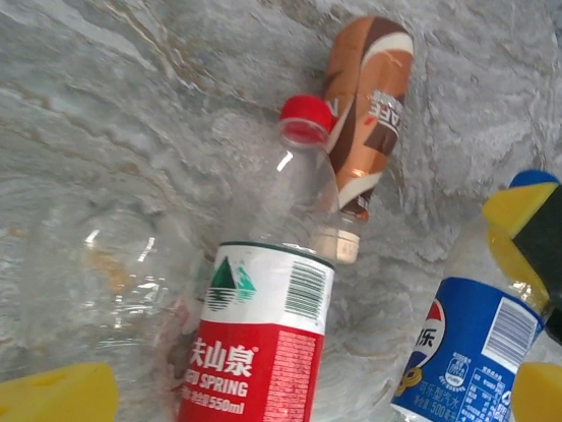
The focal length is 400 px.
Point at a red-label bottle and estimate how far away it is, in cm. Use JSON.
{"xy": [254, 347], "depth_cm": 18.3}
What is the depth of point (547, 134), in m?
0.489
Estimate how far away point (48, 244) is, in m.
0.194
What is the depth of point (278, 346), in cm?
18.6
